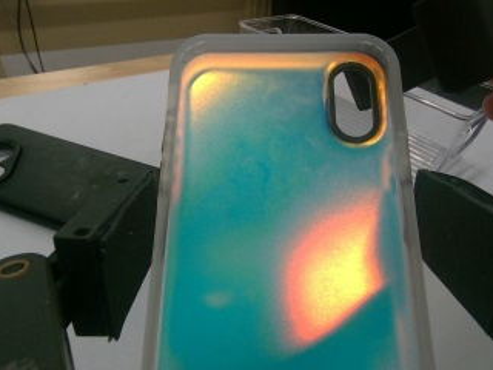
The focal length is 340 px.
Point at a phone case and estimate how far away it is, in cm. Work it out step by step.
Pixel: (287, 289)
Opposite edges: (158, 201), (411, 202)
Size in the image = sqrt((411 - 158)^2 + (202 - 201)^2) = 253 px
Actual size ≈ 6.4 cm
Distance from the camera = focal length * actual size / size in the image = 340 * 6.4 / 253 = 8.6 cm
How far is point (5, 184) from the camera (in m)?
0.225
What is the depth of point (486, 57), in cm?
12.5
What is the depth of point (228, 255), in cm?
8.3
